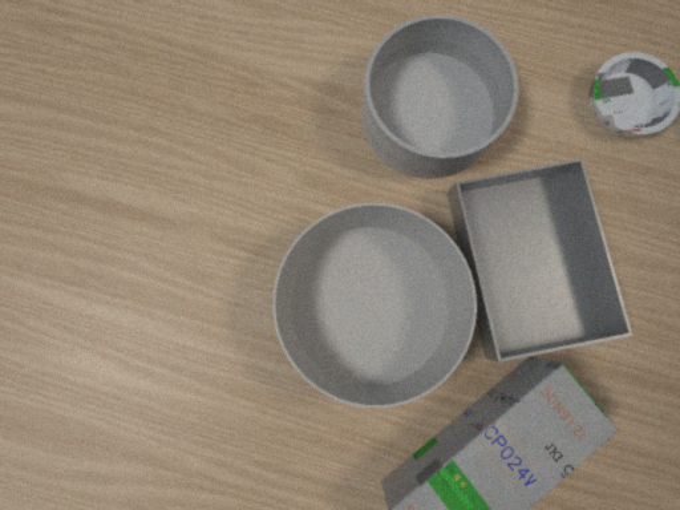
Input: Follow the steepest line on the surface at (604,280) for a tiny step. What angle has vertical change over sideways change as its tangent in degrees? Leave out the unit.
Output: 90
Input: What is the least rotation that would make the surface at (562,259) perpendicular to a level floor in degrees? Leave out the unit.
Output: 90
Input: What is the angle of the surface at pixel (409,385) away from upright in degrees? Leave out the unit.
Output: 7
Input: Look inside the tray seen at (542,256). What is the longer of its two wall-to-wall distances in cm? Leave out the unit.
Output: 11.5
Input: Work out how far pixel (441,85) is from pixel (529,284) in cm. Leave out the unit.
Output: 15.8
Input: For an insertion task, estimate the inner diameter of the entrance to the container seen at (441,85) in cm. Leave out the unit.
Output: 9.3
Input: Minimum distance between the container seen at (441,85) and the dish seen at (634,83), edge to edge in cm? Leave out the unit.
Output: 6.6
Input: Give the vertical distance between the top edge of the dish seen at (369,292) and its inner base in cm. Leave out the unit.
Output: 4.3
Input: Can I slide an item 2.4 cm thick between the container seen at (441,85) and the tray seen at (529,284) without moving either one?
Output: No.
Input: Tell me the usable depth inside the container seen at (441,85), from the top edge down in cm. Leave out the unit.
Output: 3.7
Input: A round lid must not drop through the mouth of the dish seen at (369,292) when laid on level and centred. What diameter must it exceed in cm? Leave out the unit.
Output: 11.8
